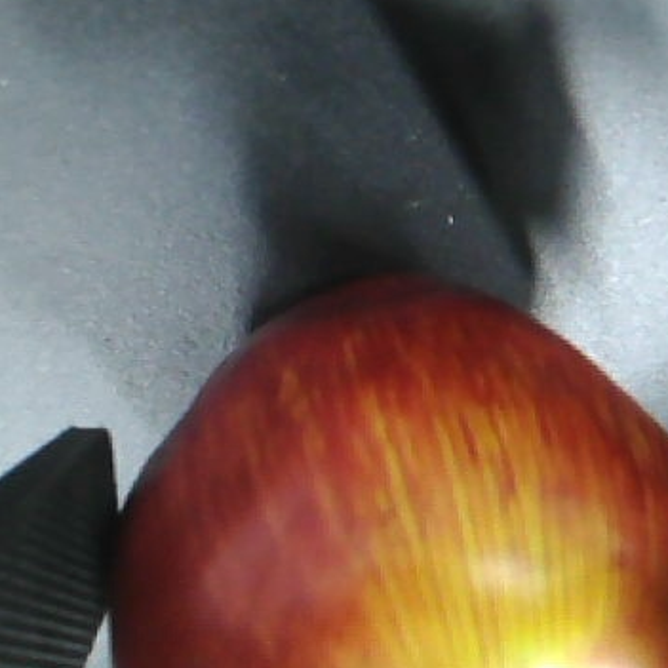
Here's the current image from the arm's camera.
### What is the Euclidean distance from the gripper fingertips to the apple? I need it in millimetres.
26

